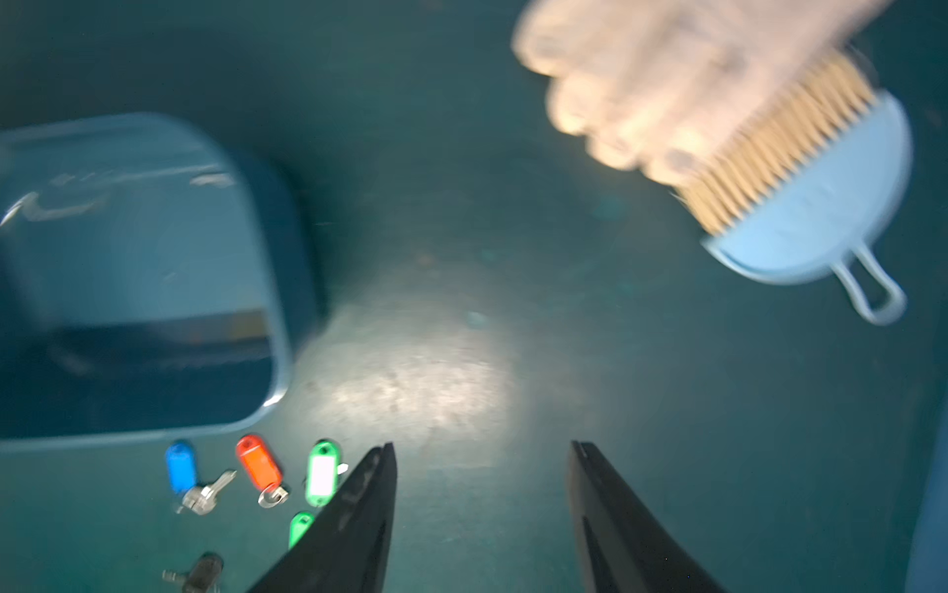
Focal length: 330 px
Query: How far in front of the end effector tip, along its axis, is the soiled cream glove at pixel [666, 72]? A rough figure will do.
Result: 16 centimetres
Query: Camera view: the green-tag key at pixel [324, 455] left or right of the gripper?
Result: Left
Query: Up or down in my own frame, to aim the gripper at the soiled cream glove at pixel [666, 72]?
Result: Up
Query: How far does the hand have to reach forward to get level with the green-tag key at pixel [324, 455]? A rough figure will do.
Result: 12 centimetres
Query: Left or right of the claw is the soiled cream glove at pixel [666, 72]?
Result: Right
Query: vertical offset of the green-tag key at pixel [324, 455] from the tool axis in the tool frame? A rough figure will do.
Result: Down 15 centimetres
